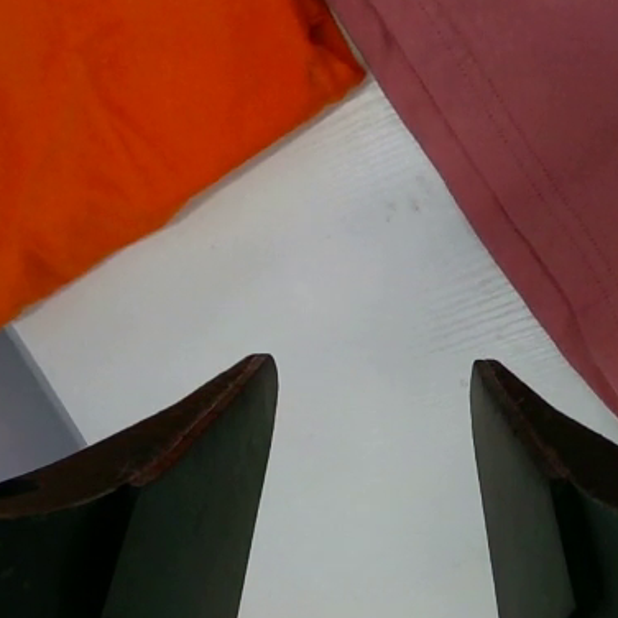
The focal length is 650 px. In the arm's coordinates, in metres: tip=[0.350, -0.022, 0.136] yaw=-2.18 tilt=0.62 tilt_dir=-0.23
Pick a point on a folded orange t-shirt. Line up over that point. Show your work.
Folded orange t-shirt: at (59, 76)
Going straight down, the gripper lands at: (461, 250)
Gap right in the picture ≈ -0.165 m
Gap up in the picture ≈ 0.068 m
Picture right, in the arm's axes = (cos(yaw), sin(yaw)) = (cos(-2.18), sin(-2.18)) = (-0.572, -0.820)
Picture up, in the arm's axes = (-sin(yaw), cos(yaw)) = (0.820, -0.572)
Move = gap right × picture right + gap up × picture up = -0.165 × (-0.572, -0.820) + 0.068 × (0.820, -0.572) = (0.150, 0.096) m
Target = tip + move = (0.350, -0.022) + (0.150, 0.096) = (0.500, 0.074) m
Length of the move = √(0.150² + 0.096²) = 0.178 m
Already lined up (within 0.02 m)? 0.178 ≥ 0.02, so no
